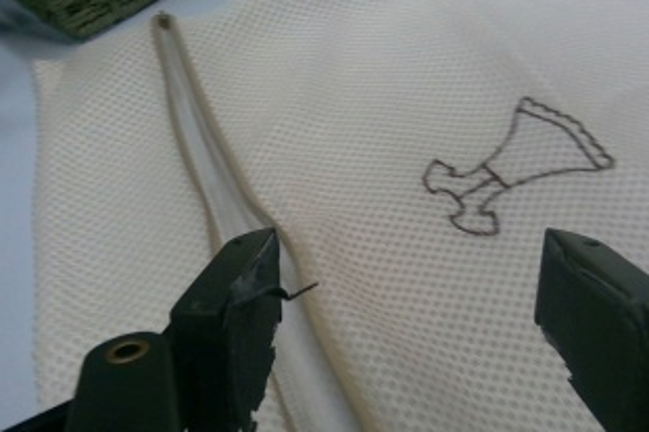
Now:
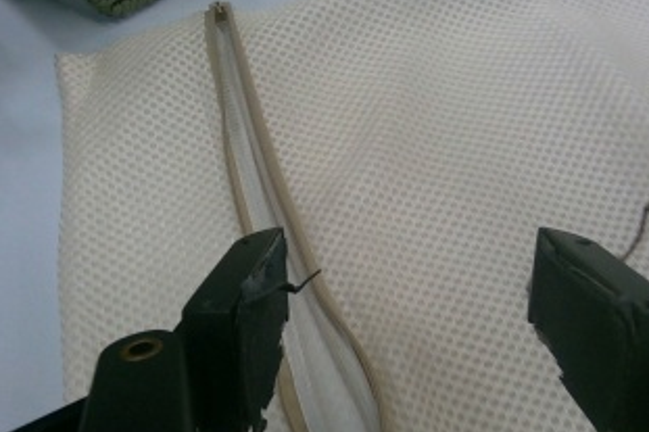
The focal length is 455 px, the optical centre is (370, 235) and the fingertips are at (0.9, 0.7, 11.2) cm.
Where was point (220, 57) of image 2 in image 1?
[165, 52]
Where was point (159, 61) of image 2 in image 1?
[116, 60]
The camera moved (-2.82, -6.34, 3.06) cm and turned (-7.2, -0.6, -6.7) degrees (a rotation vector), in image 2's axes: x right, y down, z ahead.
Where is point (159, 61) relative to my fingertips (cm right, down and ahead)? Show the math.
Same point in image 1: (116, 60)
Lens distortion: small
Corrected for the turn = (116, 60) rotated by (7.2, 0.6, 6.7) degrees = (133, -39)
Parallax in y = -39 - 61 = -100 px
Pixels from centre = -39 - 235 = -274 px
Depth = (focal length · move down - pixels from centre · move ahead) / parallax = (455 · (-6.34) - (-274) · 3.06) / (-100) = (-2884.7 - (-838.44)) / (-100) = -2046.26 / (-100) = 20.5 cm
Right of the camera = (x - centre x) · depth / focal length = (159 - 370) · 20.5 / 455 = -9.5 cm
Down from the camera = (y - centre y) · depth / focal length = (61 - 235) · 20.5 / 455 = -7.8 cm
From the fingertips = (right, down, depth) - fingertips = (-9.5, -7.8, 20.5) - (0.9, 0.7, 11.2) = (-10.4, -8.5, 9.3) cm
Would the fingertips close on that exact spot? no
